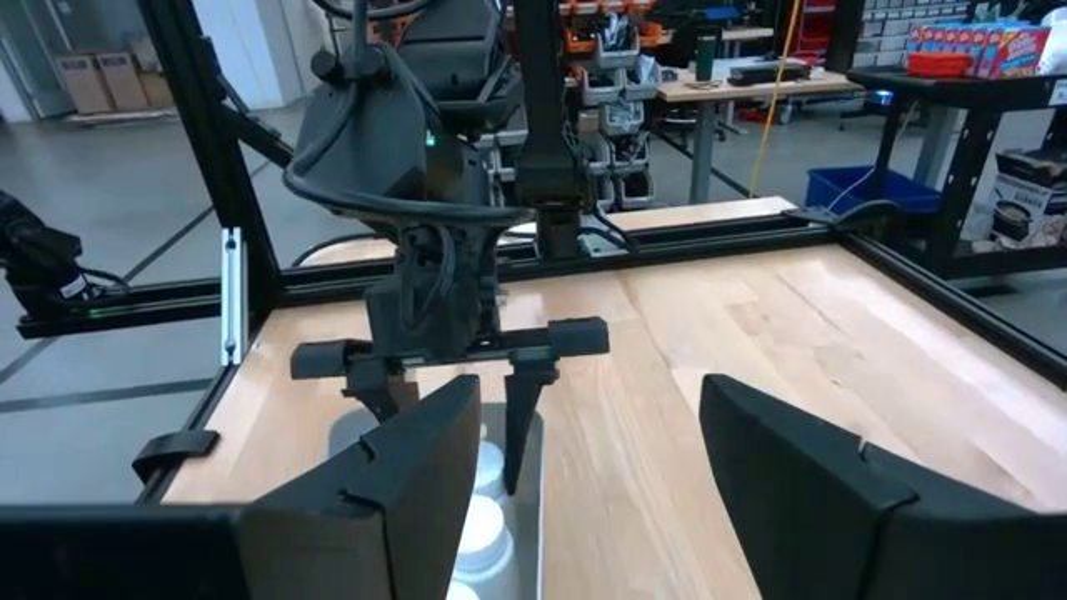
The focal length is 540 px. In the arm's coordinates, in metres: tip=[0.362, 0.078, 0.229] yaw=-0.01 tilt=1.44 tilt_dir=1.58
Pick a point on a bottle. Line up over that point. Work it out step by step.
Bottle: at (487, 572)
Spot straight below the gripper: below the image
Gap right in the image ≈ -0.053 m
Gap up in the image ≈ 0.086 m
Image right, in the arm's axes = (cos(yaw), sin(yaw)) = (cos(-0.01), sin(-0.01)) = (1.000, -0.010)
Image up, in the arm's axes = (-sin(yaw), cos(yaw)) = (0.010, 1.000)
Move = gap right · image right + gap up · image up = -0.053 · (1.000, -0.010) + 0.086 · (0.010, 1.000) = (-0.052, 0.087) m
Target = tip + move = (0.362, 0.078) + (-0.052, 0.087) = (0.310, 0.165) m
Distance to move = √((-0.052)² + 0.087²) = 0.101 m
Lined up already (within 0.02 m)? 0.101 ≥ 0.02, so no
